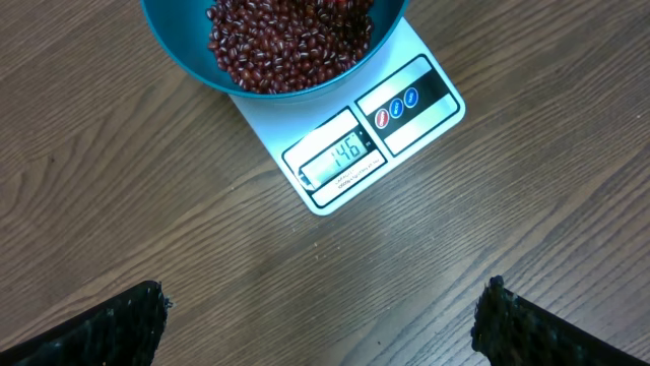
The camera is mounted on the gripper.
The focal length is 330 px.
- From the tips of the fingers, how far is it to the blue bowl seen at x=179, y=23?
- ~217 mm
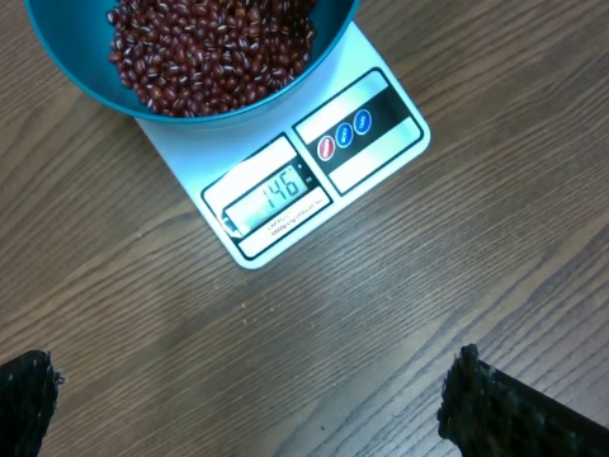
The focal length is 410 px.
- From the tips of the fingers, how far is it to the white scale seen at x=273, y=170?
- ~186 mm
